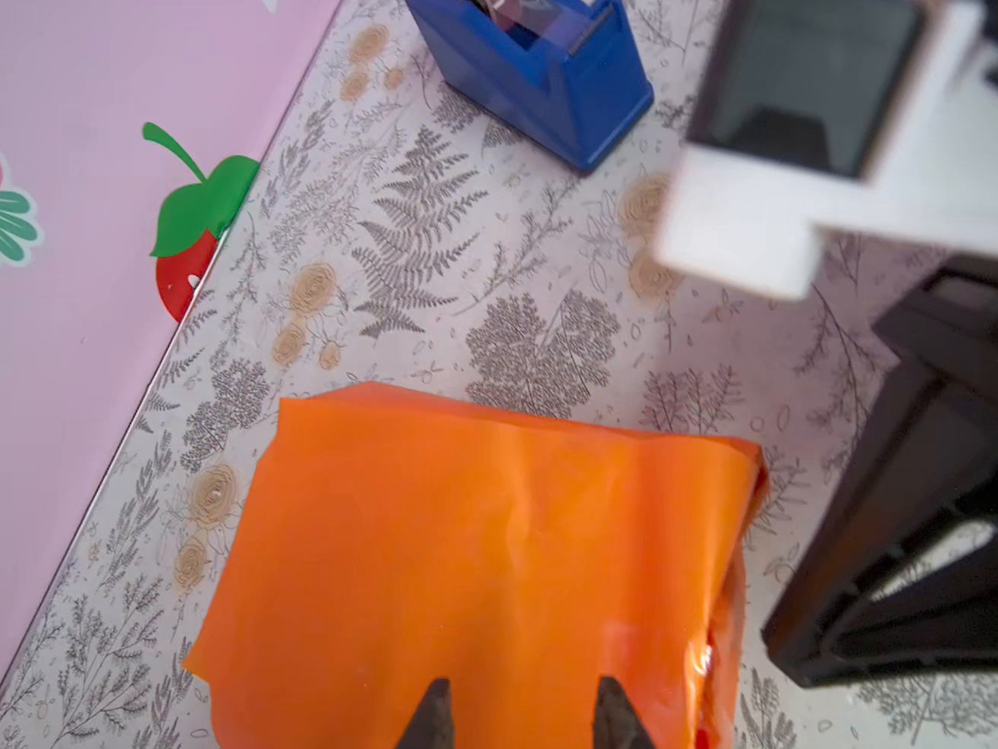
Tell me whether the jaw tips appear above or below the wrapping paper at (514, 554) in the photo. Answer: Below
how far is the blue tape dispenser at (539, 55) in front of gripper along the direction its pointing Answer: About 0.254 meters
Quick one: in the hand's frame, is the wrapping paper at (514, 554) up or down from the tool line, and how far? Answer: 0.029 meters down
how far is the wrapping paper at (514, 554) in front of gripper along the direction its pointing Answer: About 0.067 meters
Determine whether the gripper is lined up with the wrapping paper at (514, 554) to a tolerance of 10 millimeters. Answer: No
